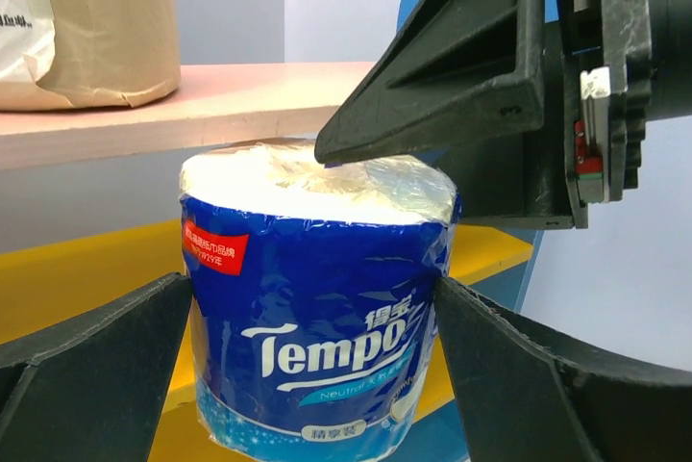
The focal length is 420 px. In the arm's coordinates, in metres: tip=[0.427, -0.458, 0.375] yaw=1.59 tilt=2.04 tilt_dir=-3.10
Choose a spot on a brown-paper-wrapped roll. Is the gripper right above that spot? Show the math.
Brown-paper-wrapped roll: at (19, 55)
Where the gripper would land: (310, 283)
Offset right in the image ≈ -0.103 m
Offset up in the image ≈ 0.023 m
Image right, in the arm's axes = (cos(yaw), sin(yaw)) = (cos(1.59), sin(1.59)) = (-0.019, 1.000)
Image up, in the arm's axes = (-sin(yaw), cos(yaw)) = (-1.000, -0.019)
Move = offset right × image right + offset up × image up = -0.103 × (-0.019, 1.000) + 0.023 × (-1.000, -0.019) = (-0.021, -0.103) m
Goal = tip + move = (0.427, -0.458) + (-0.021, -0.103) = (0.406, -0.561) m
Distance to move = √((-0.021)² + (-0.103)²) = 0.105 m
Lined up (within 0.02 m)? 0.105 ≥ 0.02, so no
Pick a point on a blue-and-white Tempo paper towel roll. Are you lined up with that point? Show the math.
Blue-and-white Tempo paper towel roll: at (316, 243)
Where the gripper would land: (310, 283)
Offset right in the image ≈ 0.002 m
Offset up in the image ≈ -0.027 m (measured in the arm's xy plane; from this camera angle, the point appears above the landing spot)
Image right, in the arm's axes = (cos(yaw), sin(yaw)) = (cos(1.59), sin(1.59)) = (-0.019, 1.000)
Image up, in the arm's axes = (-sin(yaw), cos(yaw)) = (-1.000, -0.019)
Move = offset right × image right + offset up × image up = 0.002 × (-0.019, 1.000) + (-0.027) × (-1.000, -0.019) = (0.027, 0.003) m
Goal = tip + move = (0.427, -0.458) + (0.027, 0.003) = (0.454, -0.455) m
Distance to move = √(0.027² + 0.003²) = 0.027 m
Lined up (within 0.02 m)? 0.027 ≥ 0.02, so no
